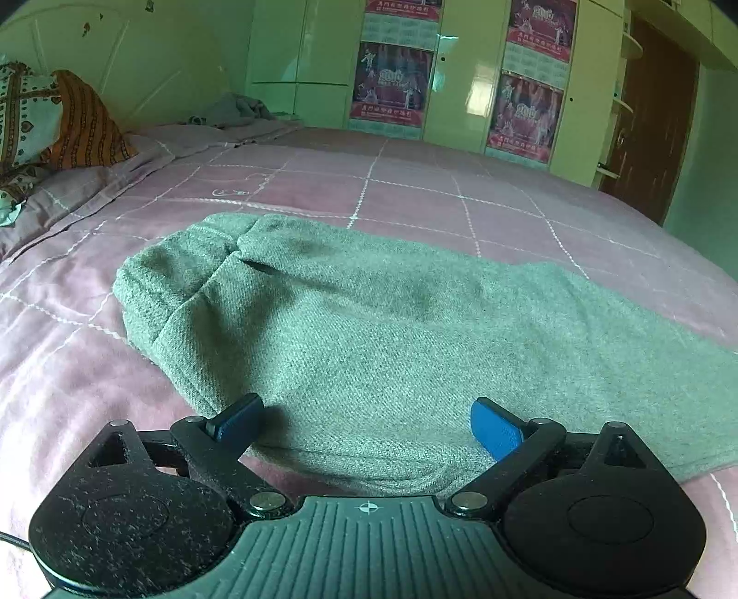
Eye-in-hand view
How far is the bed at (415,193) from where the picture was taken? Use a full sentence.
From the viewpoint of this photo, the bed at (415,193) is 0.469 meters away.
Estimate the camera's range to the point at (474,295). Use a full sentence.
The image puts the point at (474,295) at a depth of 0.243 meters.
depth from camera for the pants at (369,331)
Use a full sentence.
The camera sees the pants at (369,331) at a depth of 0.191 meters.
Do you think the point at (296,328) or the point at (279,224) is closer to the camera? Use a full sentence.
Between the point at (296,328) and the point at (279,224), the lens is nearest to the point at (296,328).
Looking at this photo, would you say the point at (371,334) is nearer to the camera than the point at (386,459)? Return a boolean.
false
